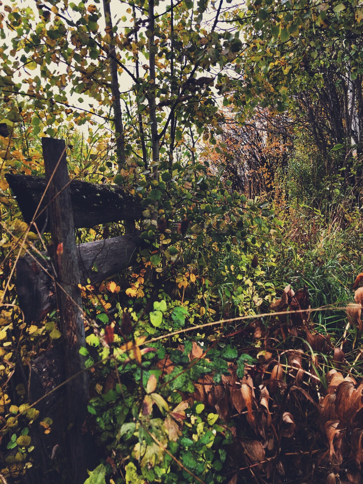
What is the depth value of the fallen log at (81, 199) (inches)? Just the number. 57.0
